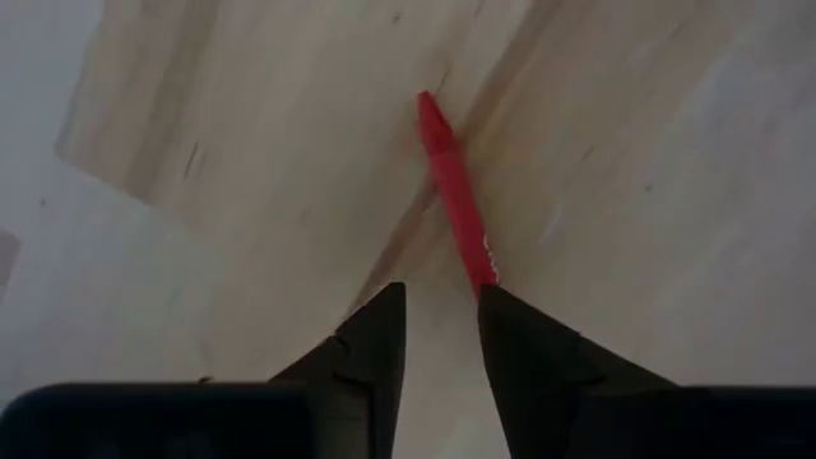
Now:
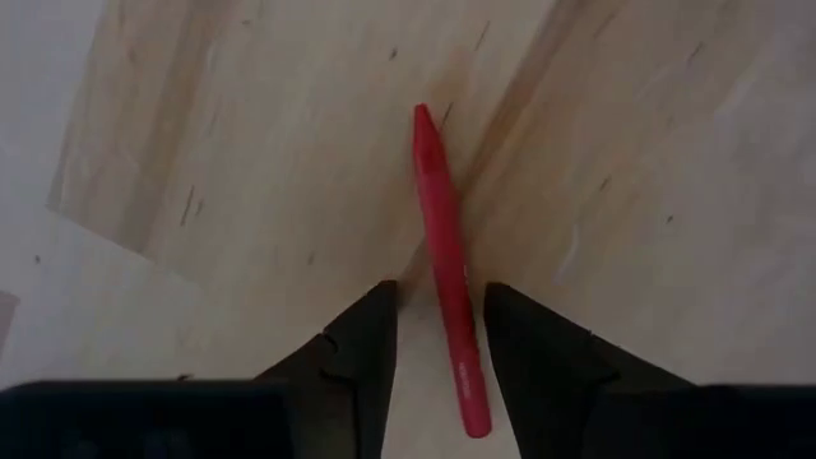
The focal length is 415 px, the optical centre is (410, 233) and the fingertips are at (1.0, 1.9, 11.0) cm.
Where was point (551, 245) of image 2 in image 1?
[535, 210]
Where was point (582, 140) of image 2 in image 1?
[565, 114]
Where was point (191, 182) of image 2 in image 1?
[197, 137]
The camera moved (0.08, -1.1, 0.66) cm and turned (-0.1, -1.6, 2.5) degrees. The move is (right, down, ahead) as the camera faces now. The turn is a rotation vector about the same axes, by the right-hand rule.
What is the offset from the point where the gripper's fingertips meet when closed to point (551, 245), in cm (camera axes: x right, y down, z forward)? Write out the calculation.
In image 1: (535, 210)
Lens distortion: small
With the camera's turn undone = (535, 210) rotated by (0.1, 1.6, -2.5) degrees = (547, 203)
Disparity in y = 203 − 245 = -42 px
Pixels from centre = 203 − 233 = -30 px
Depth = (focal length × move down − pixels from centre × move ahead) / disparity = (415 × (-1.1) − (-30) × 0.66) / (-42) = (-456.5 − (-19.8)) / (-42) = -436.7 / (-42) = 10.4 cm
Right of the camera = (x − centre x) × depth / focal length = (551 − 410) × 10.4 / 415 = 3.5 cm
Down from the camera = (y − centre y) × depth / focal length = (245 − 233) × 10.4 / 415 = 0.3 cm
From the fingertips = (right, down, depth) − fingertips = (3.5, 0.3, 10.4) − (1.0, 1.9, 11.0) = (2.5, -1.6, -0.6) cm
Between the fingers? maybe
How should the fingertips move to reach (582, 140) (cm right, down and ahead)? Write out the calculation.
In image 1: (565, 114)
Lens distortion: small
With the camera's turn undone = (565, 114) rotated by (0.1, 1.6, -2.5) degrees = (573, 105)
Disparity in y = 105 − 140 = -35 px
Pixels from centre = 105 − 233 = -128 px
Depth = (focal length × move down − pixels from centre × move ahead) / disparity = (415 × (-1.1) − (-128) × 0.66) / (-35) = (-456.5 − (-84.48)) / (-35) = -372.02 / (-35) = 10.6 cm
Right of the camera = (x − centre x) × depth / focal length = (582 − 410) × 10.6 / 415 = 4.4 cm
Down from the camera = (y − centre y) × depth / focal length = (140 − 233) × 10.6 / 415 = -2.4 cm
From the fingertips = (right, down, depth) − fingertips = (4.4, -2.4, 10.6) − (1.0, 1.9, 11.0) = (3.4, -4.3, -0.4) cm
Between the fingers? no
